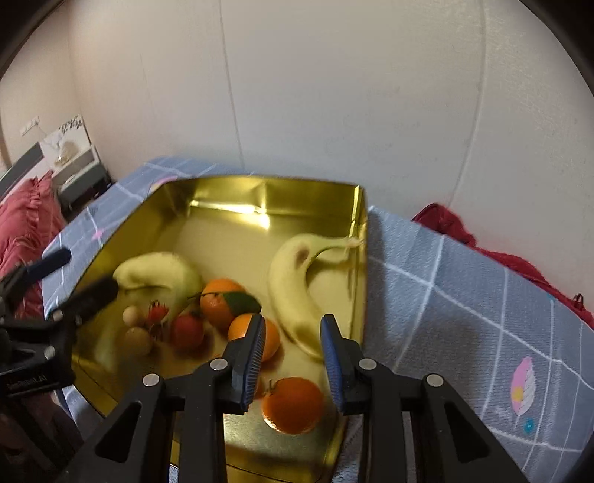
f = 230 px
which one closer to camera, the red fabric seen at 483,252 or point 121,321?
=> point 121,321
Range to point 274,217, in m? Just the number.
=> 0.278
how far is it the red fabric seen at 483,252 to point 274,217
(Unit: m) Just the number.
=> 0.286
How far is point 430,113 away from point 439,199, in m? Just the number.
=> 0.115
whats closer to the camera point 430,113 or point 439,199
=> point 430,113
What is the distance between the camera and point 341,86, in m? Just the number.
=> 0.228
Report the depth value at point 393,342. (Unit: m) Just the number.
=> 0.164
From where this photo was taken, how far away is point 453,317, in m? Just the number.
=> 0.171
